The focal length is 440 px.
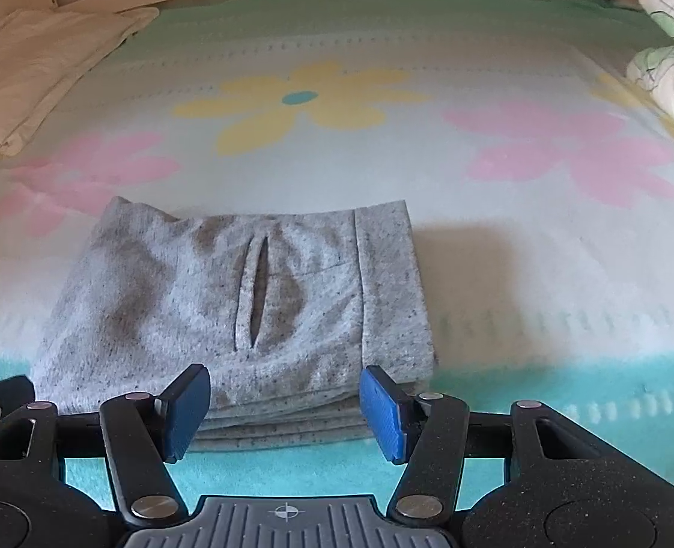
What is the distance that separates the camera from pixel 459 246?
0.42 meters

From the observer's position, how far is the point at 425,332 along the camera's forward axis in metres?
0.30

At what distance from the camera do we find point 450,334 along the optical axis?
1.144ft

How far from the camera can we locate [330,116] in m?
0.60

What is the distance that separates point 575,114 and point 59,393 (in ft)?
2.43

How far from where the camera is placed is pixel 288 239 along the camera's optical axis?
0.39 metres

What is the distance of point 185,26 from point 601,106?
0.97m

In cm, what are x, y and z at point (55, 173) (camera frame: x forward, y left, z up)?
(56.4, 40.8, 15.2)

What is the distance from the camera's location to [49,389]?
0.28 meters

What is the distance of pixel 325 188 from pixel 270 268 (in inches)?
6.17

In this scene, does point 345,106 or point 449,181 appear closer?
point 449,181

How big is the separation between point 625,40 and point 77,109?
4.200 ft

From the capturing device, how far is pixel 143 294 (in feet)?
1.14

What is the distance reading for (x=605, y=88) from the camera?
2.228 ft

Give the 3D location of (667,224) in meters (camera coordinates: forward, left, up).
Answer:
(0.434, -0.396, 0.060)

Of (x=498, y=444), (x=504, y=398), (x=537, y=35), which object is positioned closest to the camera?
(x=498, y=444)

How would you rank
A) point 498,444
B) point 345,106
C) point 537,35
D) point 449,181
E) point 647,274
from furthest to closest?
point 537,35 > point 345,106 > point 449,181 > point 647,274 > point 498,444

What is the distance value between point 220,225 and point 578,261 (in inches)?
13.51

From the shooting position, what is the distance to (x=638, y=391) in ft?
0.99

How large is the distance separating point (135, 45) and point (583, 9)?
1.25 m

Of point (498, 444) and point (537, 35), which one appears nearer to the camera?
point (498, 444)

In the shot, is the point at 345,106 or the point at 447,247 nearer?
the point at 447,247

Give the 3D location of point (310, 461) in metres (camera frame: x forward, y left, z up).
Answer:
(0.283, 0.016, -0.124)
